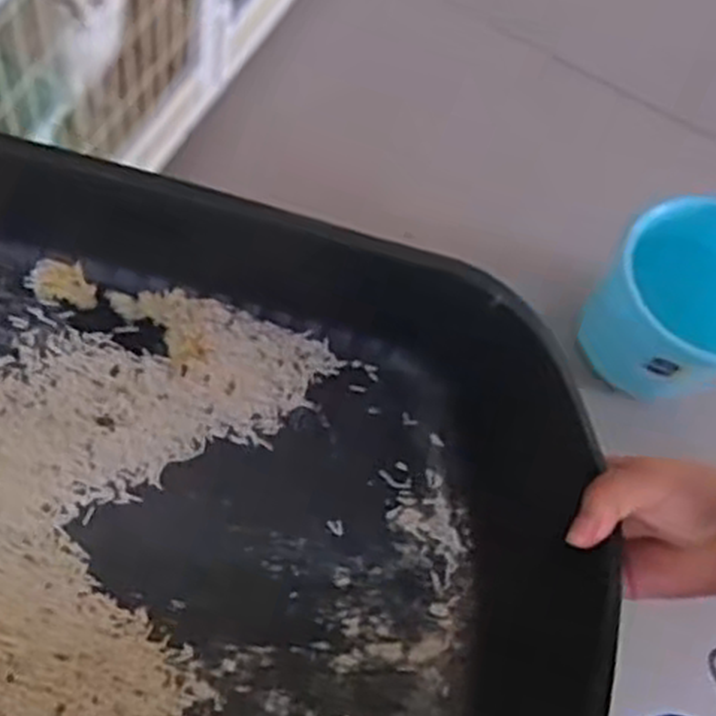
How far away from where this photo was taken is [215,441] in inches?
19.83

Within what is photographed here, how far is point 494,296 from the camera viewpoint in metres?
0.51

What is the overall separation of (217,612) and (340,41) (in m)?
1.47

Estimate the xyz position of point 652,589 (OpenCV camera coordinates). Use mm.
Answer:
(147, 117, 488)

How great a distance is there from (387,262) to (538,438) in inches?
5.67

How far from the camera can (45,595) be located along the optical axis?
0.42m

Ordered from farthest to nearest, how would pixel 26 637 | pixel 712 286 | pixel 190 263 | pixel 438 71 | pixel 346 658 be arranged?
pixel 438 71, pixel 712 286, pixel 190 263, pixel 346 658, pixel 26 637

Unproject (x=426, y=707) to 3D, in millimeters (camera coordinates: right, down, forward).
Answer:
(33, 175, 468)

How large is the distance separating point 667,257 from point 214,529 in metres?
1.00

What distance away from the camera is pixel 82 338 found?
1.638 ft

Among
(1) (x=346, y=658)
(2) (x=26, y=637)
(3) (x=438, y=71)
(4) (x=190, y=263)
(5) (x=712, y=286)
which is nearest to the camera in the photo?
(2) (x=26, y=637)

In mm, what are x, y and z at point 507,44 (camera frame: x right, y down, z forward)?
(258, -551, 1669)

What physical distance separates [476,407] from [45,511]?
257 millimetres

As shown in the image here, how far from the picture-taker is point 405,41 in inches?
68.84

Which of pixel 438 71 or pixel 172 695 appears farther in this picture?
pixel 438 71

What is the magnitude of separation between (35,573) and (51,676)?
0.166ft

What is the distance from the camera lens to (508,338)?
1.739 feet

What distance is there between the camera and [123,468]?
1.559 feet

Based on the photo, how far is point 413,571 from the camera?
505mm

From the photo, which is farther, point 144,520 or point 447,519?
point 447,519

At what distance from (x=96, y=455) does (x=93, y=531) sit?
0.04m

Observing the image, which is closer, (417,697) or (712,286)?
(417,697)

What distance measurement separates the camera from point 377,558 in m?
0.50
